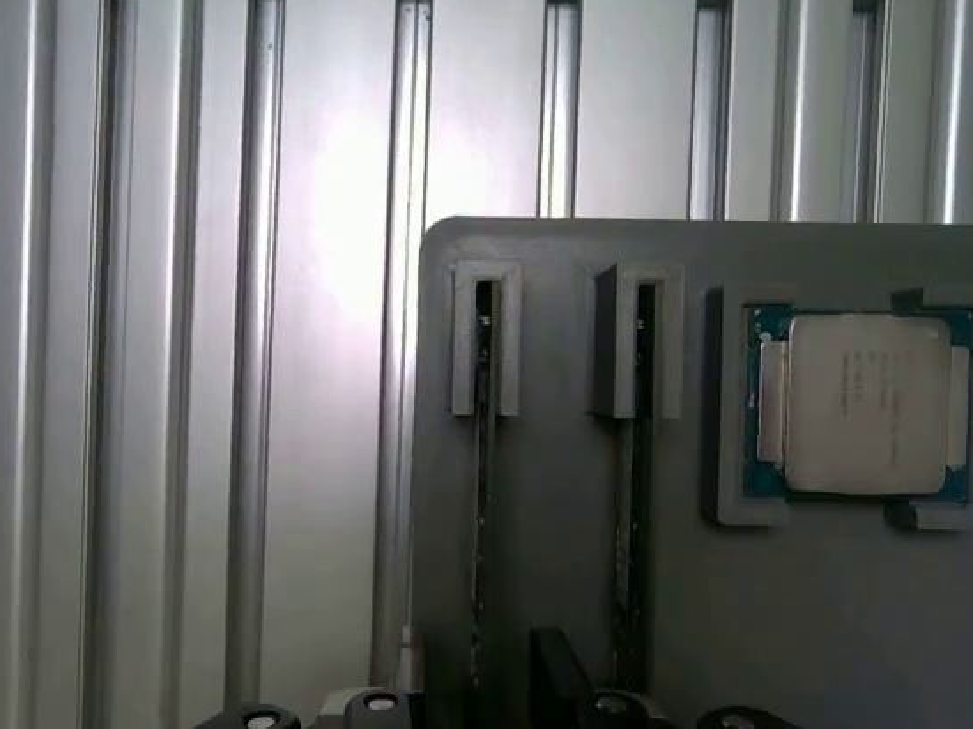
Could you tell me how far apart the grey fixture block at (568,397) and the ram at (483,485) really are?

Approximately 3.1 centimeters.

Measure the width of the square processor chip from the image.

Approximately 5.1 centimeters.

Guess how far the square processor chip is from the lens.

Approximately 16.2 centimeters.

